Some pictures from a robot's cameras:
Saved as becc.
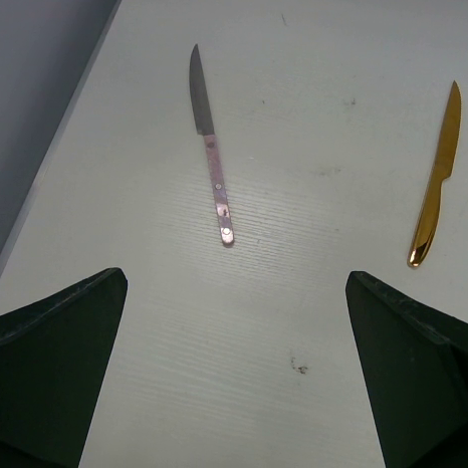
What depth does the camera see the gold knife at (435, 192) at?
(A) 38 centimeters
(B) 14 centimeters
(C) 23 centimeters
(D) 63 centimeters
A
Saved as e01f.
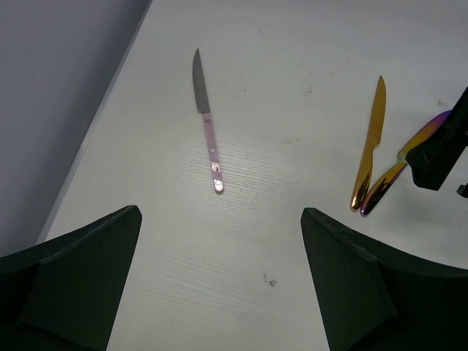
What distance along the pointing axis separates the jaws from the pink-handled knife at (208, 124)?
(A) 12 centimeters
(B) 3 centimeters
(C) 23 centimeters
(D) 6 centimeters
C
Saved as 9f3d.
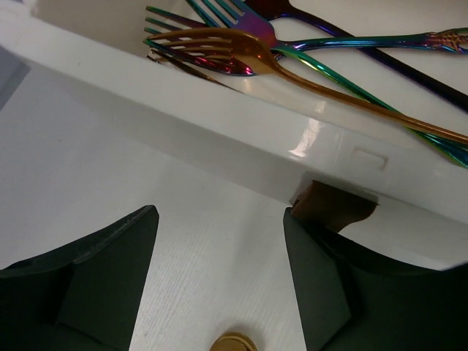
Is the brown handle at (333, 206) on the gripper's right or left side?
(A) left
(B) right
B
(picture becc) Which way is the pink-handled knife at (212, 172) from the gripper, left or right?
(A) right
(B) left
B
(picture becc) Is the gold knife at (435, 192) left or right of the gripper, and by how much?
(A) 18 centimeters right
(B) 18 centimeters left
A
